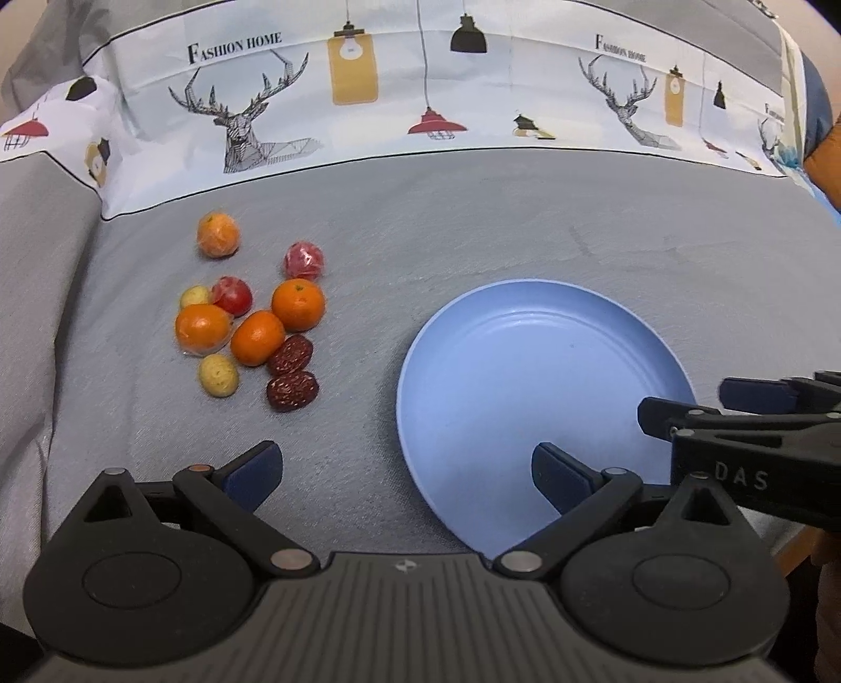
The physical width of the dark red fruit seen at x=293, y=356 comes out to 0.021 meters.
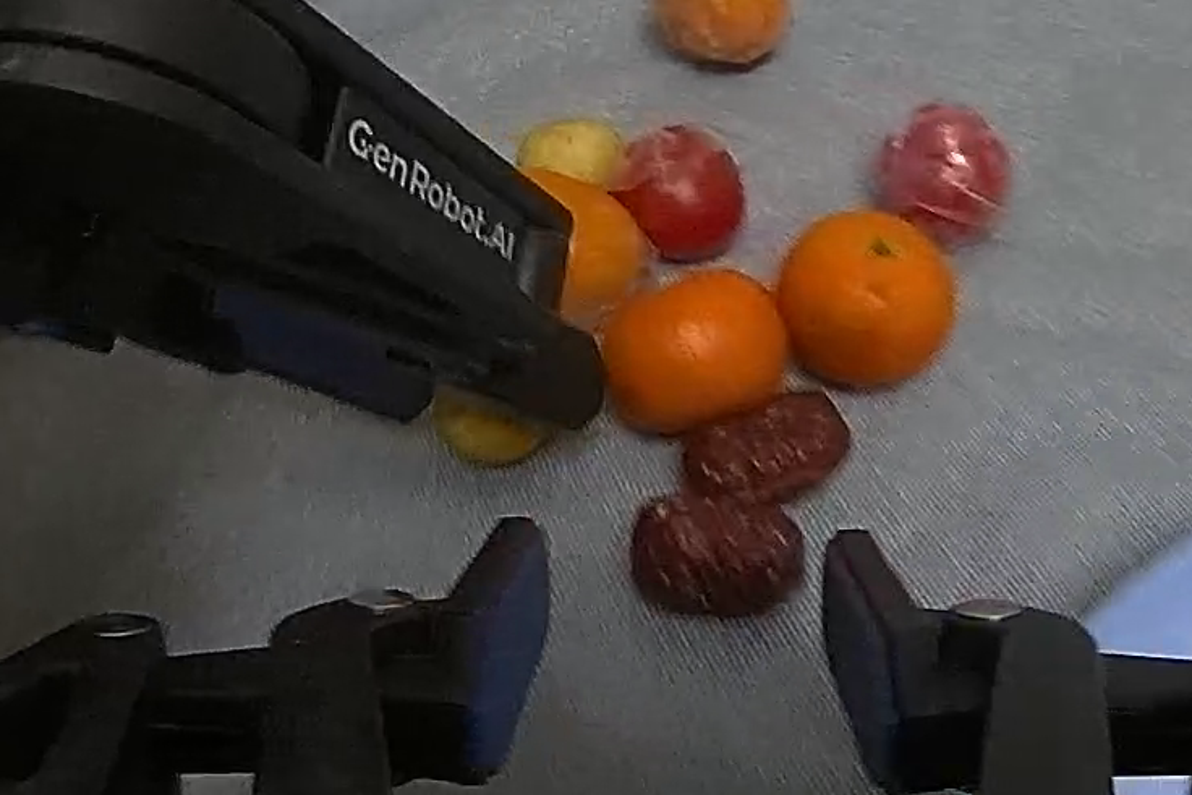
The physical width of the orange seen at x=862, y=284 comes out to 0.037 meters.
